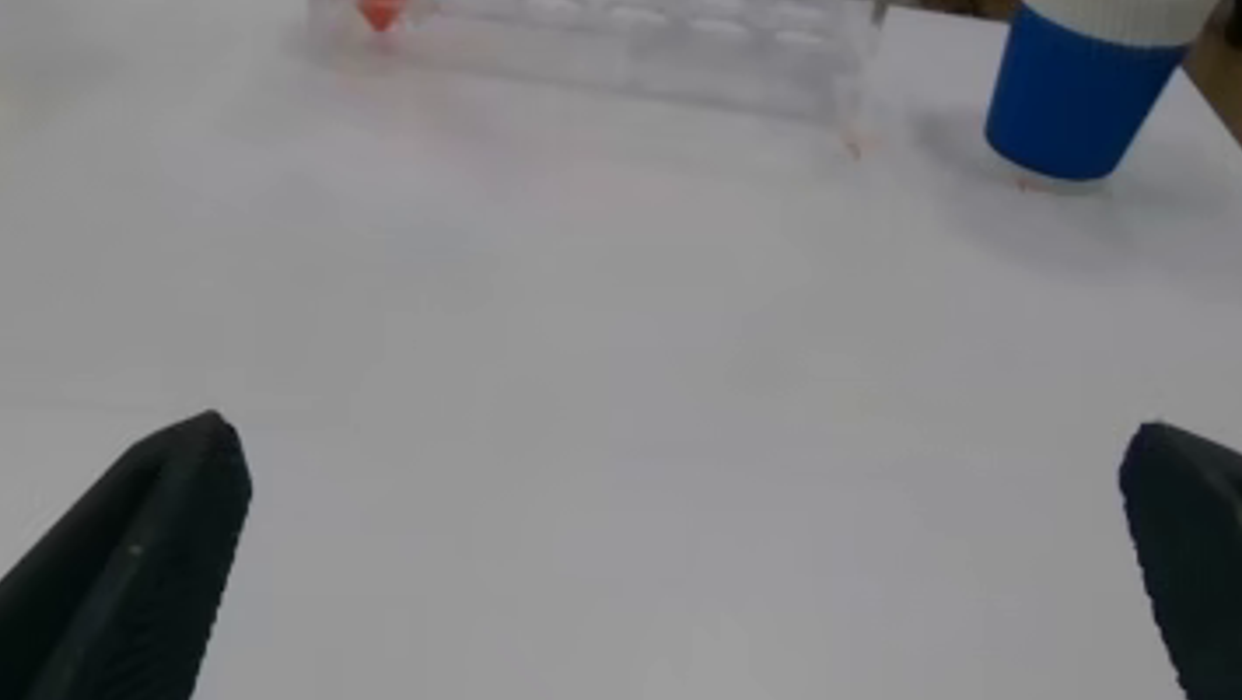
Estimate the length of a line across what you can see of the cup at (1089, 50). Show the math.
True size ≈ 6.3 cm
Opposite edges: (1014, 33), (1174, 70)
Size in pixels = √((1174 − 1014)² + (70 − 33)²) = 164 px
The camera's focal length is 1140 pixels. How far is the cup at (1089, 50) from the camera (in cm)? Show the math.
Depth = focal length × true size / size in pixels = 1140 × 6.3 / 164 = 43.8 cm
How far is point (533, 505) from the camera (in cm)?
31.7
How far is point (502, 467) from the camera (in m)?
0.33
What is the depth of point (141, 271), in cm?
37.2
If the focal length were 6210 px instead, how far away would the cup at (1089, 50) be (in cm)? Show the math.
Depth = focal length × true size / size in pixels = 6210 × 6.3 / 164 = 238.6 cm
